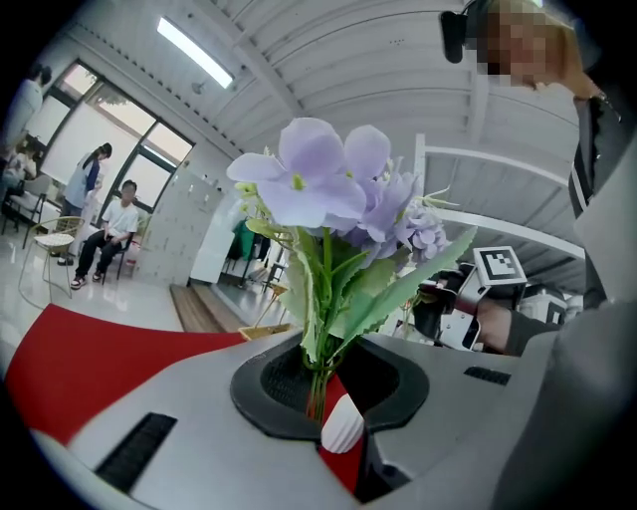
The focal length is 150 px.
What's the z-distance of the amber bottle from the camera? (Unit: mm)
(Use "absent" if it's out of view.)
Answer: absent
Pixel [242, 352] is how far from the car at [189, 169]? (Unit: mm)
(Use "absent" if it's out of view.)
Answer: absent
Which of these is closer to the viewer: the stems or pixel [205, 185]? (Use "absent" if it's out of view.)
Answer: Closer: the stems
